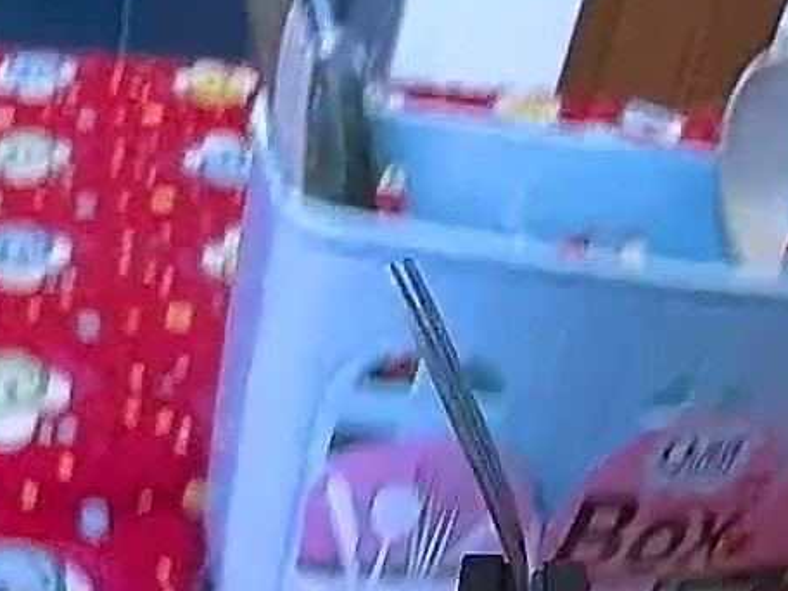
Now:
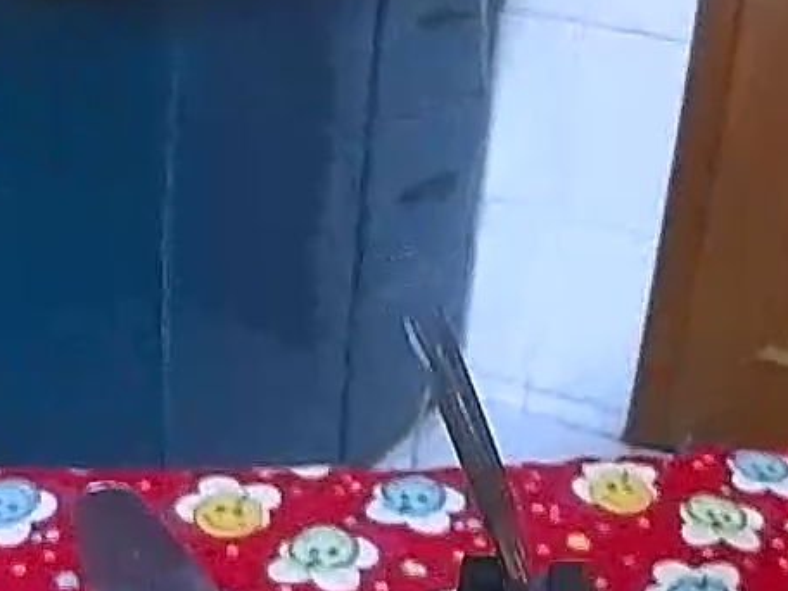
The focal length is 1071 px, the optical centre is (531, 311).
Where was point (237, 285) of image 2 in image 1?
out of view
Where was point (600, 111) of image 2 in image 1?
out of view
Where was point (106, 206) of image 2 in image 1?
out of view
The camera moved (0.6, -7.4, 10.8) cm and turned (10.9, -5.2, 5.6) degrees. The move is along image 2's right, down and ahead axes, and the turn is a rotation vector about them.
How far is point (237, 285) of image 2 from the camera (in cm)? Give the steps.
Same point in image 1: out of view, so can't triangulate
Estimated depth ≈ 105.8 cm
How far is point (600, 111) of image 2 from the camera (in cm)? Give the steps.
Same point in image 1: out of view, so can't triangulate
Estimated depth ≈ 155.4 cm
